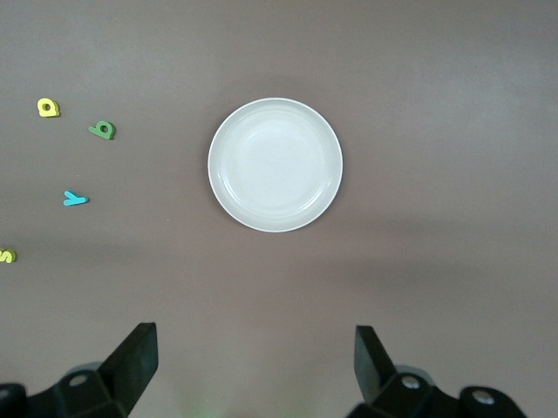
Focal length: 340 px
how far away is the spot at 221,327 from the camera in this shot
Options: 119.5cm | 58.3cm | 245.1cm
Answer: 58.3cm
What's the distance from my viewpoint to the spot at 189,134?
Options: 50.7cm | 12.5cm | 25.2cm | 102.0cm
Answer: 50.7cm
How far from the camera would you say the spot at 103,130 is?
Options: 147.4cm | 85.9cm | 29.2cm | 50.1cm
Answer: 50.1cm
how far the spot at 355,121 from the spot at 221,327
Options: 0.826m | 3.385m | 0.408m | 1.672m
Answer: 0.408m
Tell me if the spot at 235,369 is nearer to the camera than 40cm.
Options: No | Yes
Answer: No
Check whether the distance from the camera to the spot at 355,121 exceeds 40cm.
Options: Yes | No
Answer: Yes
